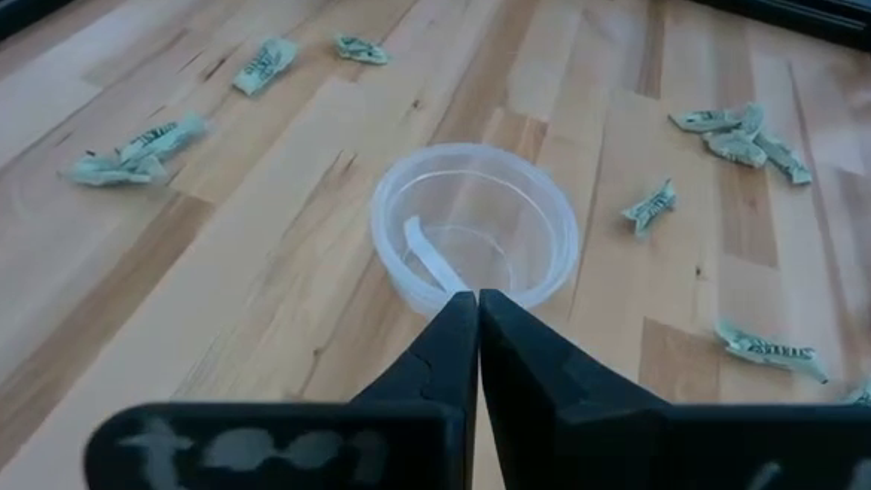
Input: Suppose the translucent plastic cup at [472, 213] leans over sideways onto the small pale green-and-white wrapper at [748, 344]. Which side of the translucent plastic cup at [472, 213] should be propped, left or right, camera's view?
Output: right
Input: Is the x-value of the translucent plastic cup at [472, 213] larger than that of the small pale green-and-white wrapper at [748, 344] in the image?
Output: no
